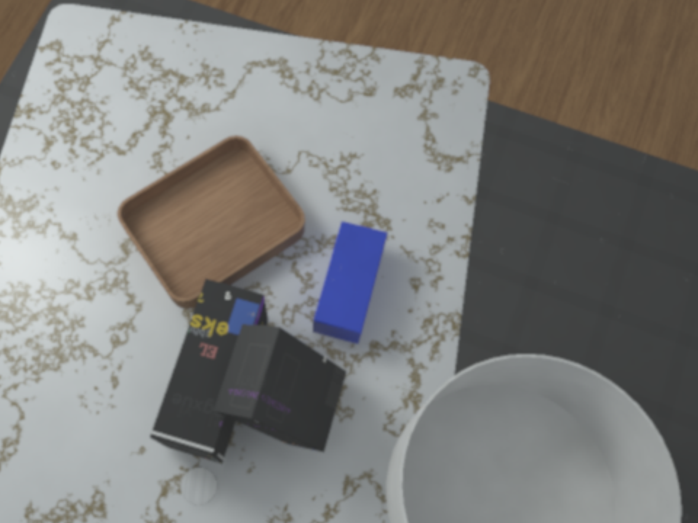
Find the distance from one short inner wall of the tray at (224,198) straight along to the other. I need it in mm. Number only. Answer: 104
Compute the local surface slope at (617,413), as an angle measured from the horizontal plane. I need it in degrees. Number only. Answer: 90
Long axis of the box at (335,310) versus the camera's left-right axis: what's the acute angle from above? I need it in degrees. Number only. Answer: 76
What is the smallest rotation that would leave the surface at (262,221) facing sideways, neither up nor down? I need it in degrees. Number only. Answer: 90
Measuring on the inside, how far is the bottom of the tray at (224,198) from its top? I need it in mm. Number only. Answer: 15
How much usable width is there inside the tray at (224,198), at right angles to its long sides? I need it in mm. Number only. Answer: 84
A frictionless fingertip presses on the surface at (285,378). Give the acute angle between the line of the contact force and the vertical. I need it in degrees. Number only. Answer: 55
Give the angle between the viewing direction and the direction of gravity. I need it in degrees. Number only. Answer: 22
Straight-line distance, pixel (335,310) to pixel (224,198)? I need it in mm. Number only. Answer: 123
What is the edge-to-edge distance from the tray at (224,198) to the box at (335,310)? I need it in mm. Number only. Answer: 25
